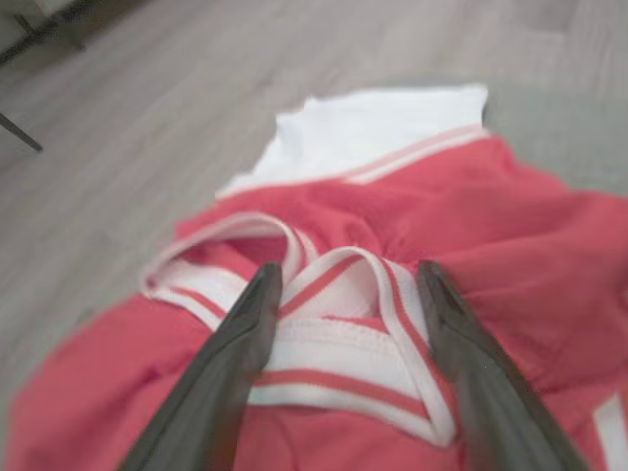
So how far away from us is the spot at (x=74, y=94) in this picture?
a. 1652 millimetres
b. 1129 millimetres
c. 772 millimetres
b

So how far away from us is the spot at (x=368, y=3) in this picture?
a. 601 millimetres
b. 1047 millimetres
b

So how far away from us is the spot at (x=108, y=76) in this picture?
a. 726 millimetres
b. 292 millimetres
c. 461 millimetres
d. 1143 millimetres
d

So how far away from us is the spot at (x=454, y=56) in this picture?
a. 529 millimetres
b. 817 millimetres
b

So how far away from us is the spot at (x=44, y=309) in this picture?
a. 329 millimetres
b. 473 millimetres
c. 680 millimetres
c

So how far away from us is the spot at (x=12, y=156) in this picture?
a. 346 millimetres
b. 709 millimetres
c. 495 millimetres
d. 1015 millimetres
d

What's the range from the camera to the spot at (x=545, y=37)?
a. 504 millimetres
b. 782 millimetres
c. 1883 millimetres
d. 1214 millimetres
b

